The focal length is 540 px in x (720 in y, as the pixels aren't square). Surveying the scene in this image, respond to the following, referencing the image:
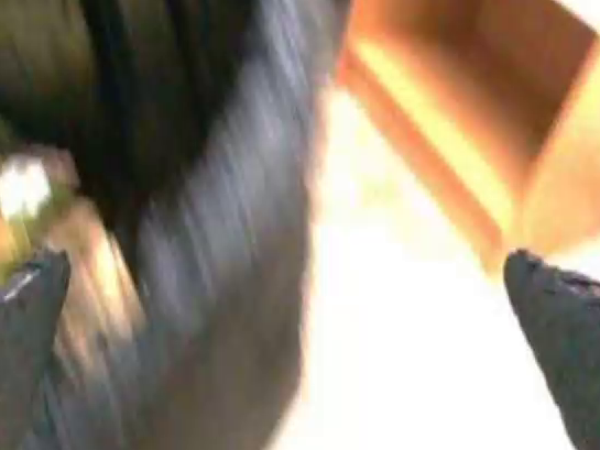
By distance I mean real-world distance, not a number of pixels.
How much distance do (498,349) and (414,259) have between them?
0.14 meters

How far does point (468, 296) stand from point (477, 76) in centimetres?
34.8

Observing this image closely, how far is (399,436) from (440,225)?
302mm

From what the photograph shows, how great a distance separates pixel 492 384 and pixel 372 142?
35.8 cm

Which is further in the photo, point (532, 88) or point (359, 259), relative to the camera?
point (532, 88)

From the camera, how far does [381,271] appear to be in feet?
2.36

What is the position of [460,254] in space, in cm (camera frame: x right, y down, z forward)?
(22.3, 3.3, 77.5)

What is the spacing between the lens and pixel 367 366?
0.62 m

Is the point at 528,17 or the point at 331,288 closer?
the point at 331,288

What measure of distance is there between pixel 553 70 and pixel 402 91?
0.848 feet

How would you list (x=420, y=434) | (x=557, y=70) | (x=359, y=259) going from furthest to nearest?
(x=557, y=70) > (x=359, y=259) > (x=420, y=434)

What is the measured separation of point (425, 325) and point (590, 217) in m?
0.30

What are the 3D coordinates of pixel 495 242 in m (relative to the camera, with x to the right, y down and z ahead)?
(0.258, 0.019, 0.741)

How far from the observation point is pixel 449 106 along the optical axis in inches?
34.52

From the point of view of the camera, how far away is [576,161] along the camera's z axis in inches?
27.20

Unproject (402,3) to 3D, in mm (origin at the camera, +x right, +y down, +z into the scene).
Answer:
(167, -274, 930)

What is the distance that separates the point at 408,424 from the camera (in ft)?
1.92

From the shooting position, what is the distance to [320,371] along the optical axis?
1.954 feet

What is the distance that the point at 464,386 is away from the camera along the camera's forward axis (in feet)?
2.09

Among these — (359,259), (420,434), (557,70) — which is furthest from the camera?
(557,70)

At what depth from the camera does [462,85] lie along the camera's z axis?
36.50 inches

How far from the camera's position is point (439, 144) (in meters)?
0.81
